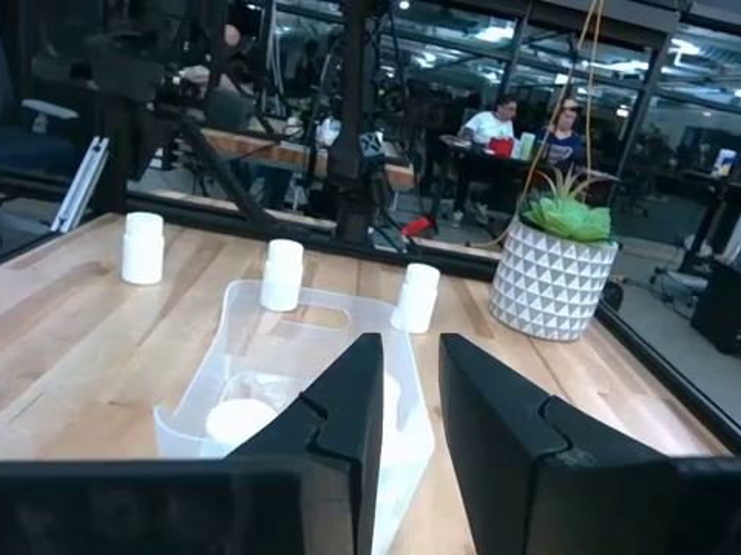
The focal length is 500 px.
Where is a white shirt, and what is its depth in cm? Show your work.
Location: (488, 128)
Opposite edges: (471, 130), (508, 121)
Apparent size = sqrt((508 - 471)**2 + (130 - 121)**2) = 38 px
True size ~ 26.7 cm
Distance = focal length * true size / apparent size = 500 * 26.7 / 38 = 351.3 cm
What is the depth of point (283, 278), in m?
0.537
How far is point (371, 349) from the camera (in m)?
0.096
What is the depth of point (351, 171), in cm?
70.8
